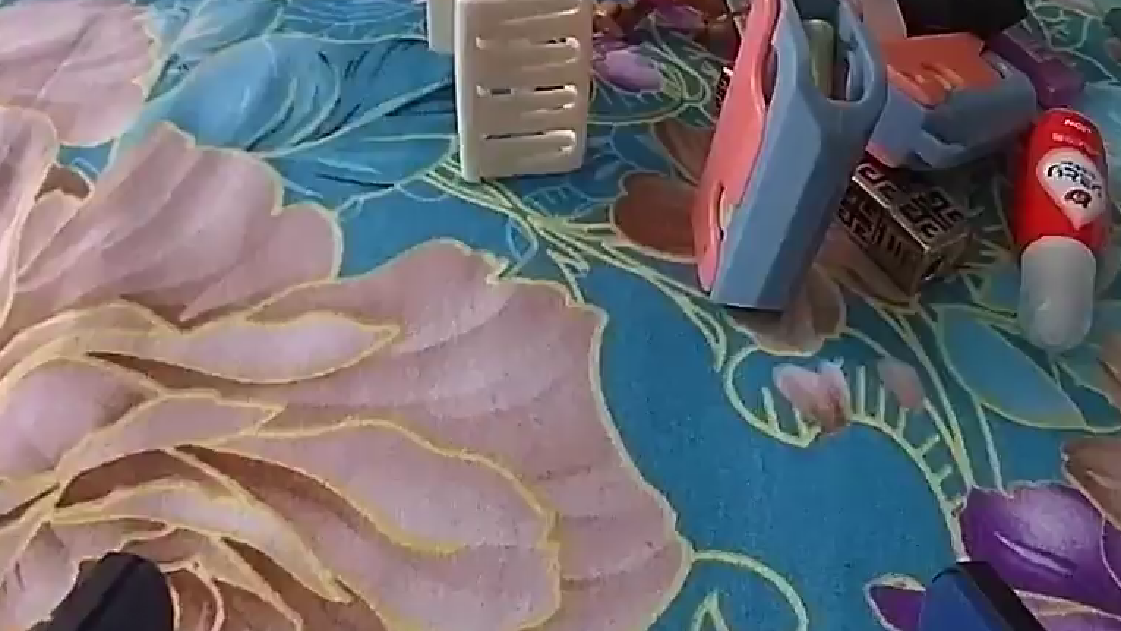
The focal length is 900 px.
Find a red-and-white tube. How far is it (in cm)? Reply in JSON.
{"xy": [1063, 174], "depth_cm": 19.9}
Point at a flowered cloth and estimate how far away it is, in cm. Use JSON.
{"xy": [79, 227], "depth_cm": 21.7}
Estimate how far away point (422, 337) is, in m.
0.19
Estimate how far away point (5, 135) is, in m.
0.24
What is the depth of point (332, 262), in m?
0.21
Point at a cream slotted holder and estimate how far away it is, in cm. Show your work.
Position in the image: (518, 35)
Edge pixels: (456, 65), (592, 56)
Span in pixels = √((592 − 456)² + (65 − 56)²) = 136 px
Real span ≈ 3.1 cm
Distance from the camera = focal length × real span ÷ span in pixels = 900 × 3.1 ÷ 136 = 20.5 cm
